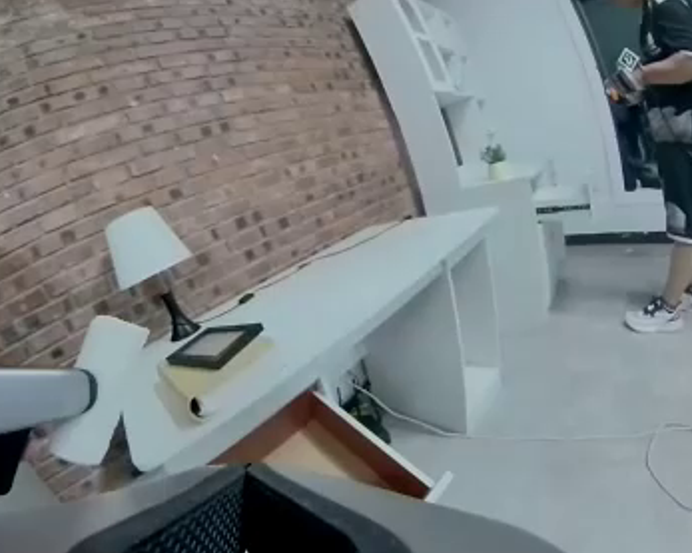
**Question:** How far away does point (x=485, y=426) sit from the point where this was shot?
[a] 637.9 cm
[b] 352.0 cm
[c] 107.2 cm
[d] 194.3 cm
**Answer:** c

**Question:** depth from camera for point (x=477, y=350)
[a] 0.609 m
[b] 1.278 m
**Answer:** b

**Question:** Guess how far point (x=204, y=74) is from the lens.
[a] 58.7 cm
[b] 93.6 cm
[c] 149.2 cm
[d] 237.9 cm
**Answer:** b

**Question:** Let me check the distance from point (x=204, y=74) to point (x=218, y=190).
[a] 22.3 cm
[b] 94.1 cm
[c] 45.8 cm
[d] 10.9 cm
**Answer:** c

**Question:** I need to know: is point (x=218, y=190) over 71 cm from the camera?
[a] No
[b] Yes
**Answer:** b

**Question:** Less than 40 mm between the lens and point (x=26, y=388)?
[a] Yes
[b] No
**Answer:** b

